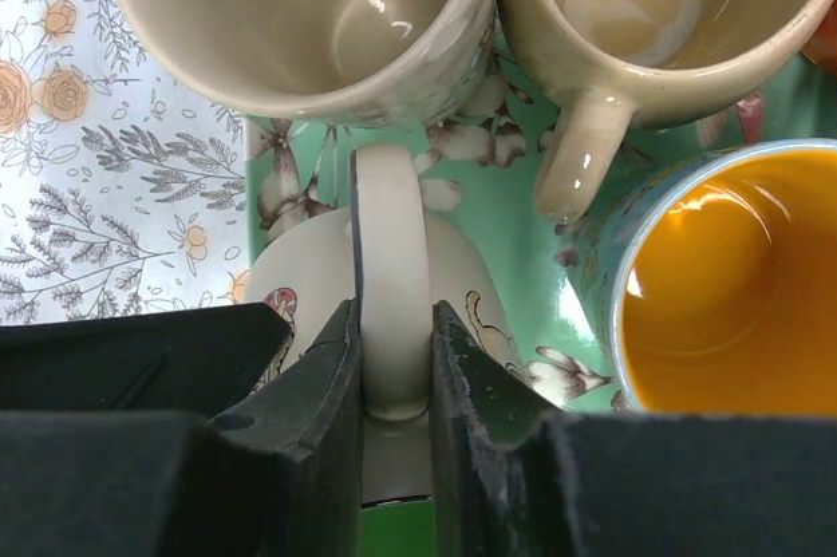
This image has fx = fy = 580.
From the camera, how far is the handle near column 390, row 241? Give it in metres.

That's 0.124 m.

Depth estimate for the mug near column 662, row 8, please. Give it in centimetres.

Looks like 23.4 cm.

